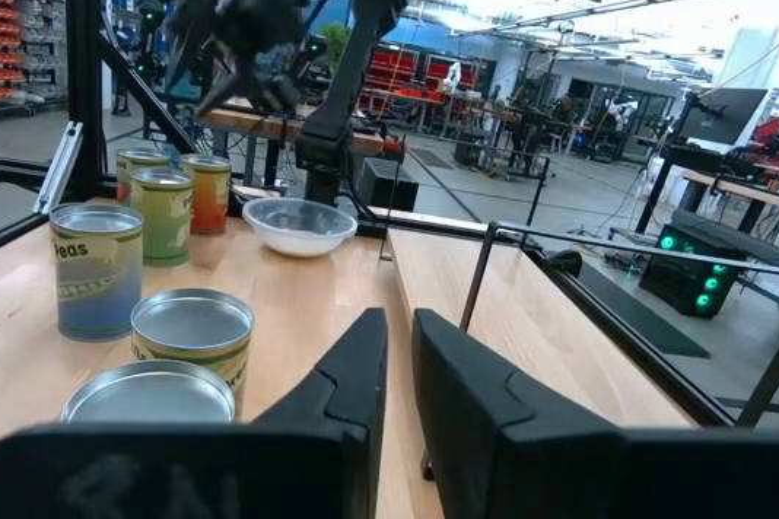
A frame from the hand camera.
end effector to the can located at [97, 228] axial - 25.2 centimetres.
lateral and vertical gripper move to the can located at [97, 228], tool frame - Left: 20.9 centimetres, down: 5.1 centimetres.
